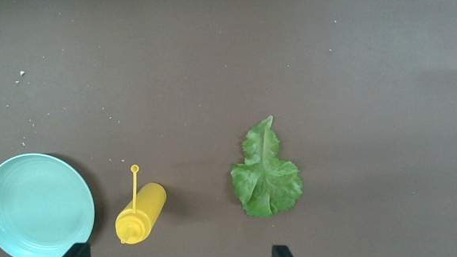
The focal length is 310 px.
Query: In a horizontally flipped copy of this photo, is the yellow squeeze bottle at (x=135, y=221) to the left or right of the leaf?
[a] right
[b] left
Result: a
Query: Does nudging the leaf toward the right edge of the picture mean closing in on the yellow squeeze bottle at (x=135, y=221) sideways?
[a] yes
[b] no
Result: b
